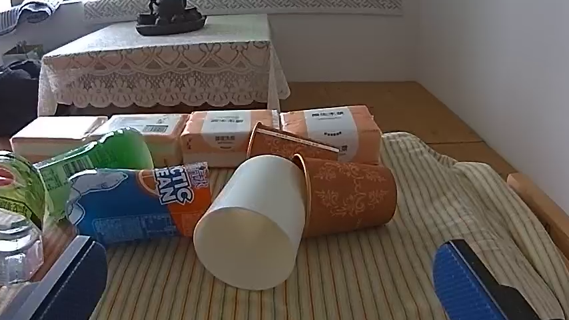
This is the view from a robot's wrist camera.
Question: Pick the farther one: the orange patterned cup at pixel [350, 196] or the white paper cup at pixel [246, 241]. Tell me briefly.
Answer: The orange patterned cup is more distant.

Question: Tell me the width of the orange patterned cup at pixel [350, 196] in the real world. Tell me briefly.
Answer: It measures about 5.6 cm.

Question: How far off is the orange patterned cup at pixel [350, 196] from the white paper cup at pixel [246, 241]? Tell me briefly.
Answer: Straight line: 10.0 cm.

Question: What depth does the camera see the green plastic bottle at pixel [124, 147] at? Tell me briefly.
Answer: Somewhere near 39.8 cm.

